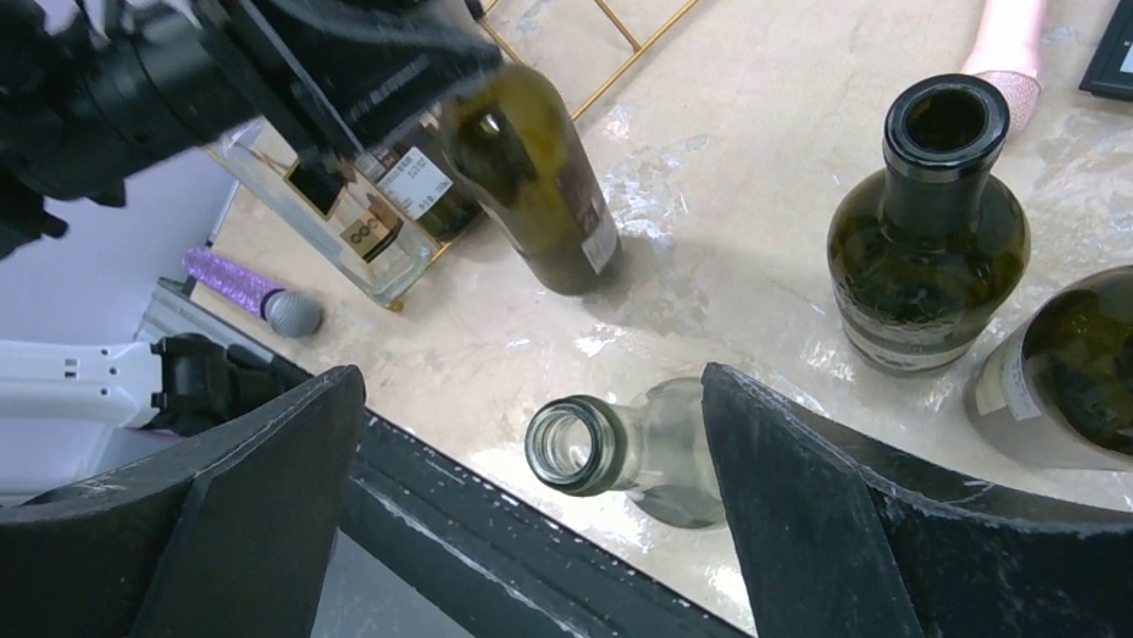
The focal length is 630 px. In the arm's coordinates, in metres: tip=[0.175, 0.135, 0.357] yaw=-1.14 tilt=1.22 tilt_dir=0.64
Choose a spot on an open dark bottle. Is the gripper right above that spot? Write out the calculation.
Open dark bottle: at (926, 235)
Where the gripper would land: (610, 438)
Error right in the image ≈ 0.100 m
Error up in the image ≈ 0.069 m
Image right, in the arm's axes = (cos(yaw), sin(yaw)) = (cos(-1.14), sin(-1.14)) = (0.418, -0.909)
Image up, in the arm's axes = (-sin(yaw), cos(yaw)) = (0.909, 0.418)
Move = error right × image right + error up × image up = 0.100 × (0.418, -0.909) + 0.069 × (0.909, 0.418) = (0.105, -0.062) m
Target = tip + move = (0.175, 0.135) + (0.105, -0.062) = (0.280, 0.073) m
Distance to move = √(0.105² + (-0.062)²) = 0.122 m
Lined up (within 0.02 m)? 0.122 ≥ 0.02, so no
